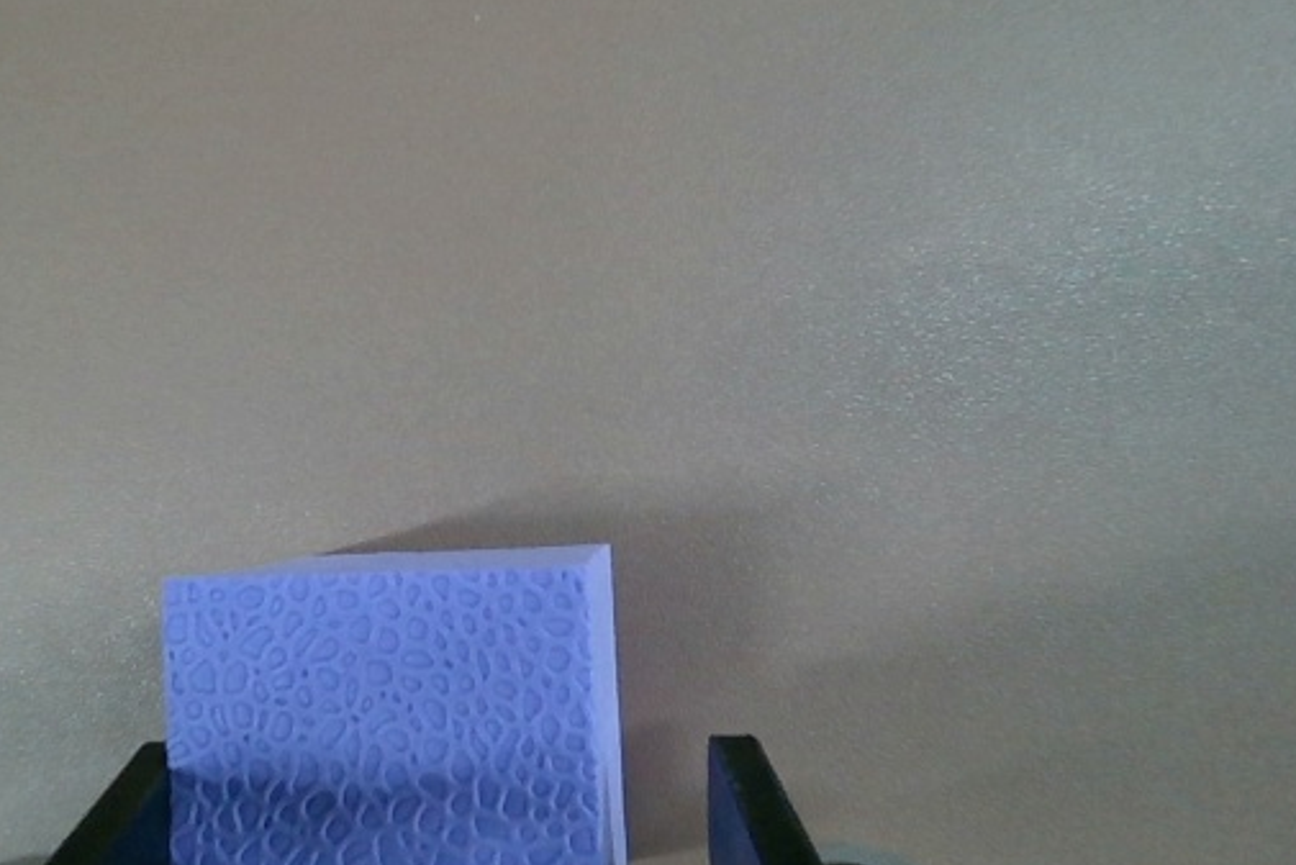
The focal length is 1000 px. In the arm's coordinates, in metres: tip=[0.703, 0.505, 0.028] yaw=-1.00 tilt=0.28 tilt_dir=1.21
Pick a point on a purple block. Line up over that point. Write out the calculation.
Purple block: at (388, 773)
Spot straight below the gripper: (451, 766)
Offset right in the image ≈ -0.001 m
Offset up in the image ≈ 0.008 m
Image right, in the arm's axes = (cos(yaw), sin(yaw)) = (cos(-1.00), sin(-1.00)) = (0.540, -0.841)
Image up, in the arm's axes = (-sin(yaw), cos(yaw)) = (0.841, 0.540)
Move = offset right × image right + offset up × image up = -0.001 × (0.540, -0.841) + 0.008 × (0.841, 0.540) = (0.006, 0.005) m
New position = tip + move = (0.703, 0.505) + (0.006, 0.005) = (0.709, 0.510) m
Distance to move = √(0.006² + 0.005²) = 0.008 m
Lined up before the move (within 0.02 m)? 0.008 < 0.02, so yes
